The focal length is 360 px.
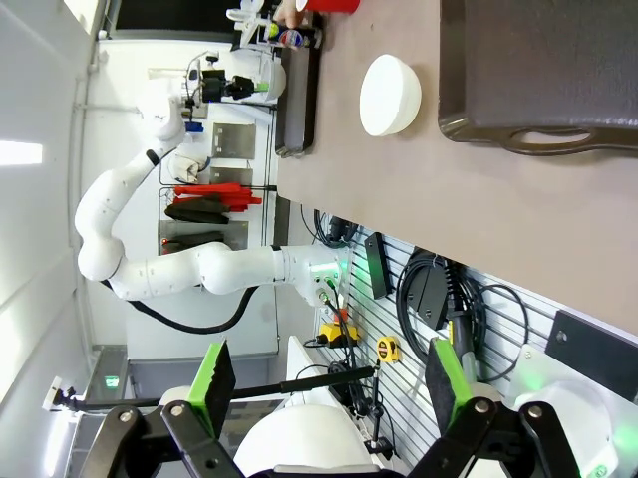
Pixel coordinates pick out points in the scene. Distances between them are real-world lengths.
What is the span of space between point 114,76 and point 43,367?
3445 millimetres

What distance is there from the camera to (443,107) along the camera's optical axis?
1.201 feet

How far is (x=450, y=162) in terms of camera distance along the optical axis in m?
0.399

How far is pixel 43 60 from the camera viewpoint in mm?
2216

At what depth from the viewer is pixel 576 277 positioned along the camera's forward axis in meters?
0.249

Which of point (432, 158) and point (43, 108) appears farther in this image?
point (43, 108)

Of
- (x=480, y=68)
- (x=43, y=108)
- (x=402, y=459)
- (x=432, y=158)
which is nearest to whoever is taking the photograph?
(x=480, y=68)

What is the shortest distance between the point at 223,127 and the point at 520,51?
13.821 feet

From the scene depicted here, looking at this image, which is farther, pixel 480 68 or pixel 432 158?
pixel 432 158

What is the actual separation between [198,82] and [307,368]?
89.3cm

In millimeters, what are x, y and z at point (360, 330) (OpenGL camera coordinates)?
(107, -220, -932)

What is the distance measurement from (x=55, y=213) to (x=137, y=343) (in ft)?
7.449

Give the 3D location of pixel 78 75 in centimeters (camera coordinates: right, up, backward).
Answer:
(-276.8, 196.7, -313.1)

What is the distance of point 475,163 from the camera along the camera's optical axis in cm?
36.2

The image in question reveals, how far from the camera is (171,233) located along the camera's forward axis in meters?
4.402

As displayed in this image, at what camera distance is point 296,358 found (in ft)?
4.065

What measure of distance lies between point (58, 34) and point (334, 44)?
3.360 meters

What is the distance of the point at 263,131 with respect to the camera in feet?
13.842

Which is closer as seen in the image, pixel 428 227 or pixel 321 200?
pixel 428 227

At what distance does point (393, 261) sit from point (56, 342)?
4.071 m

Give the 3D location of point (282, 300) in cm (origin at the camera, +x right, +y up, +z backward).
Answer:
(-51.3, -73.5, -490.2)

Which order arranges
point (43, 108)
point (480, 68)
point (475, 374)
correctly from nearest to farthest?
point (480, 68) < point (475, 374) < point (43, 108)

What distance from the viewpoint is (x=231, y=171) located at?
4277 mm
